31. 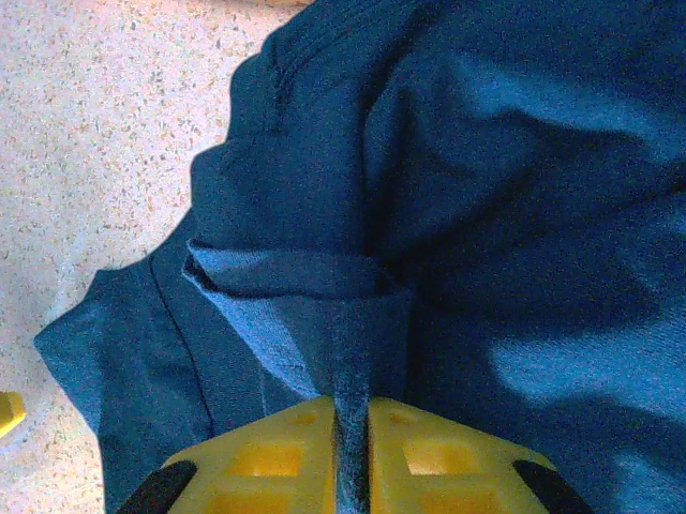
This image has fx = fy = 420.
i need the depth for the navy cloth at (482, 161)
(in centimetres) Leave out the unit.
11.9
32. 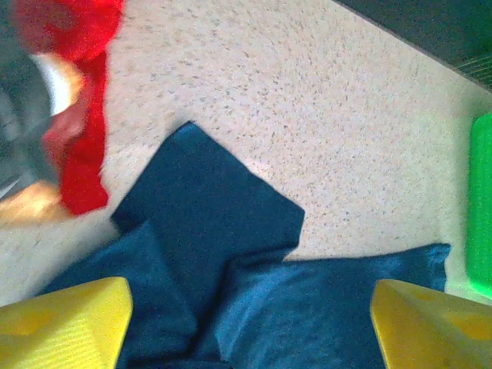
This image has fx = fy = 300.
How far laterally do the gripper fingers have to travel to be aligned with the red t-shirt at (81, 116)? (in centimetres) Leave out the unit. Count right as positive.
-11.2
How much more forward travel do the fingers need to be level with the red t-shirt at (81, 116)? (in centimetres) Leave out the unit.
12.5
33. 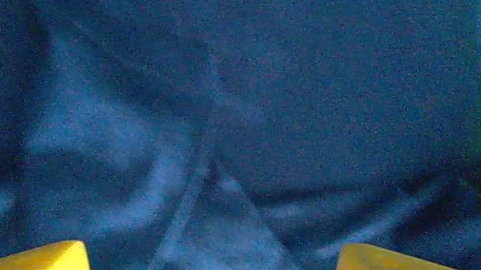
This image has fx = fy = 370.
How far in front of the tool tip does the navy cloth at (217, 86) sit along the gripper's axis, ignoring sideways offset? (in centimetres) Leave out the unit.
13.7
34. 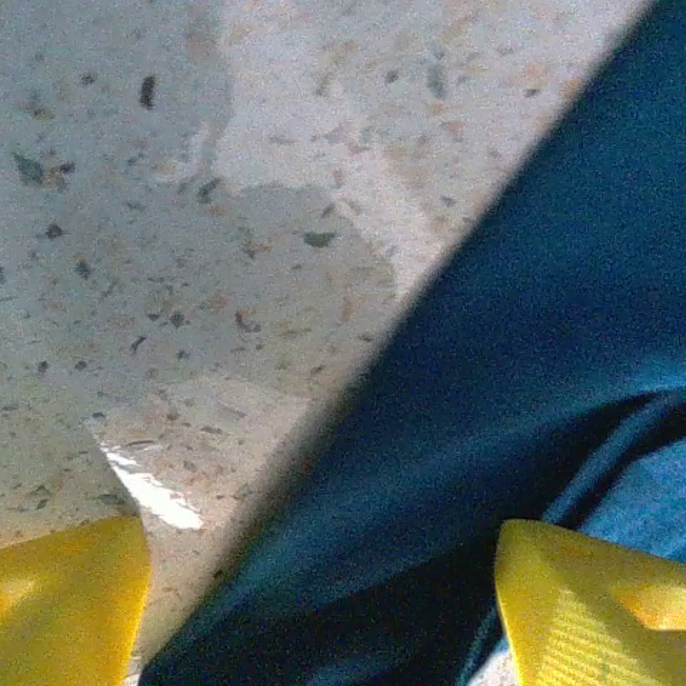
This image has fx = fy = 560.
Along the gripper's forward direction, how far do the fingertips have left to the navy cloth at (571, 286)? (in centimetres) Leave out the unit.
2.1
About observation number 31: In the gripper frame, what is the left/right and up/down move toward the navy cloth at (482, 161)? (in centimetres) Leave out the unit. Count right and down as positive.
(+3.7, -4.5)
